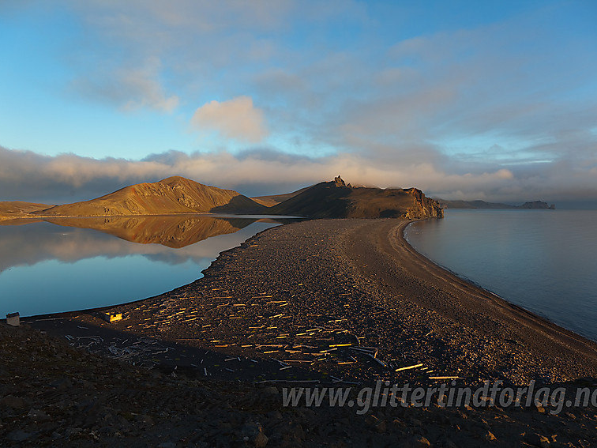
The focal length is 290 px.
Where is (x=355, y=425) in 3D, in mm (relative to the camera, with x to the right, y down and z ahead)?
(1155, 4066, 5845)

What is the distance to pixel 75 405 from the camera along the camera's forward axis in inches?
206

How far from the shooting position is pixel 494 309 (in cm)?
1907

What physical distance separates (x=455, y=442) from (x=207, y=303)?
1492cm

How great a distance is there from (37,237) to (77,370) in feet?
230

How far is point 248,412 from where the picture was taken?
610 centimetres

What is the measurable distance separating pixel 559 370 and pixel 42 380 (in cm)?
1648

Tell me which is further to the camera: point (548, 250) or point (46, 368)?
point (548, 250)

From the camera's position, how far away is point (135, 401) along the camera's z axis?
6.09m

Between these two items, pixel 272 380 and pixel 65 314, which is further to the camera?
pixel 65 314

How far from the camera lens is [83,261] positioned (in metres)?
34.0

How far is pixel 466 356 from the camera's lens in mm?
11437

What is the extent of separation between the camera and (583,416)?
22.5 ft

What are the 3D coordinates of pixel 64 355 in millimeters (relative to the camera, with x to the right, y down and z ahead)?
(-7437, 4189, 9244)

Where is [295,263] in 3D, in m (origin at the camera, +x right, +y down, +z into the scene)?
(-0.26, 3.99, 28.87)

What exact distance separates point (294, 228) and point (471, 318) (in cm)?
5589

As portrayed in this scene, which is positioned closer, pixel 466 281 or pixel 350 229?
pixel 466 281

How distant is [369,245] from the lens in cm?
4620

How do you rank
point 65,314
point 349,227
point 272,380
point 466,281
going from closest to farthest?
point 272,380 → point 65,314 → point 466,281 → point 349,227

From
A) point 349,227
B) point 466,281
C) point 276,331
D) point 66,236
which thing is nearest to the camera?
point 276,331

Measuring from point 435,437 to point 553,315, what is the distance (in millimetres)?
20147

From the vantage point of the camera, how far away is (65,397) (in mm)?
5459

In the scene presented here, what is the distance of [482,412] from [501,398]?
1.86 metres
